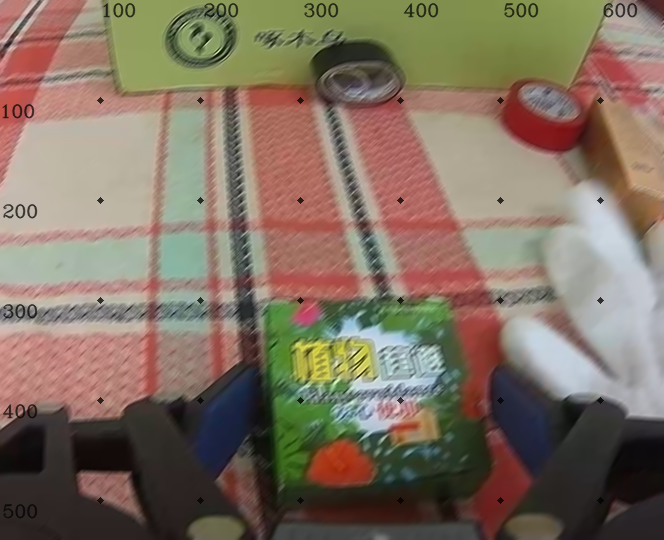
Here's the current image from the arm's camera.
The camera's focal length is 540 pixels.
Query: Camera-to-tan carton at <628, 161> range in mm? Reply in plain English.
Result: Looks like 226 mm.
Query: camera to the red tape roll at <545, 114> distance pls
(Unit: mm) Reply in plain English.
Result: About 263 mm.
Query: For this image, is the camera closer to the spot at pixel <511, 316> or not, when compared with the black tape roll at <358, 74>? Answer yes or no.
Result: Yes
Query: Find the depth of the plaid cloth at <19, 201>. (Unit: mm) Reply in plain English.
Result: It's about 210 mm away.
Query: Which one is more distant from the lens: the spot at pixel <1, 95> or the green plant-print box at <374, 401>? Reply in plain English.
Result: The spot at pixel <1, 95> is farther.
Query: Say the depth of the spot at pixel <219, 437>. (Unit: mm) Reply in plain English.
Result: 110 mm from the camera.
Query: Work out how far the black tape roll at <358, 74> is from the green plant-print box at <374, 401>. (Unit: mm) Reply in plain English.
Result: Around 181 mm, point to point.
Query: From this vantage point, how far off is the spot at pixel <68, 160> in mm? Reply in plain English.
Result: Close to 229 mm.
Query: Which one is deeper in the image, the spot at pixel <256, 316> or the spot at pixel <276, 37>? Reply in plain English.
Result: The spot at pixel <276, 37>, it's more distant.
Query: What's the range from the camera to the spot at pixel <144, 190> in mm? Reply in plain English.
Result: The camera is 220 mm from the spot at pixel <144, 190>.
